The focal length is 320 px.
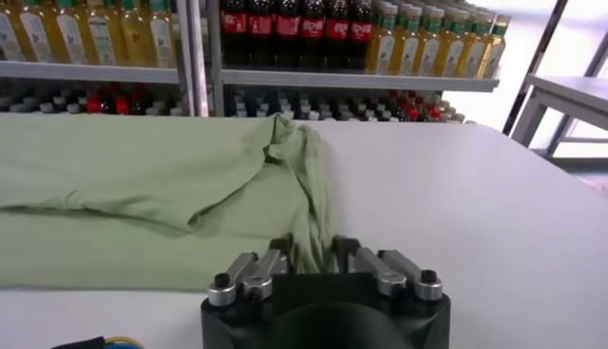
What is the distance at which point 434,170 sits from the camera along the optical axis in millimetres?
356

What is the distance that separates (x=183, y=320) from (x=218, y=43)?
801mm

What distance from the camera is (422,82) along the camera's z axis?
96.1cm

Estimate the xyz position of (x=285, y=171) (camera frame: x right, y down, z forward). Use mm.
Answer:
(-22, -7, 319)

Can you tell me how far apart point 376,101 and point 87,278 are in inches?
44.49

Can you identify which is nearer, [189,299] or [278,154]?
[189,299]

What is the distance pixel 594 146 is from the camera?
2116mm

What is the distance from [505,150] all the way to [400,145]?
145 millimetres

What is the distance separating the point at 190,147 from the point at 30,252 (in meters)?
0.167

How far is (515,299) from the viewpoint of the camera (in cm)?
21.5

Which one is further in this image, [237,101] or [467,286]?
[237,101]

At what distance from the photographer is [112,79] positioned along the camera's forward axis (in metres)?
0.831

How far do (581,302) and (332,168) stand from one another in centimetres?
22.5

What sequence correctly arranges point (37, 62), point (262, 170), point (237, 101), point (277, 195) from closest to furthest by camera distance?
point (277, 195), point (262, 170), point (37, 62), point (237, 101)

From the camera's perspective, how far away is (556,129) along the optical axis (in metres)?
1.994

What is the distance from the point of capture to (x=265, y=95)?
1141mm

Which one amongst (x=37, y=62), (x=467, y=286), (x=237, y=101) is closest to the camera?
(x=467, y=286)

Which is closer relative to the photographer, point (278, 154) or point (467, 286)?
point (467, 286)

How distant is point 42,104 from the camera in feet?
2.992

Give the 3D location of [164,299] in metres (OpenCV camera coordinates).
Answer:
(-0.087, 0.074, 0.190)

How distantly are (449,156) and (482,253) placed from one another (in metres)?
0.168

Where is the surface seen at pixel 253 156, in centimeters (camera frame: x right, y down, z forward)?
(-5.8, -2.3, 33.8)

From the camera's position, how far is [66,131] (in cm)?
34.7
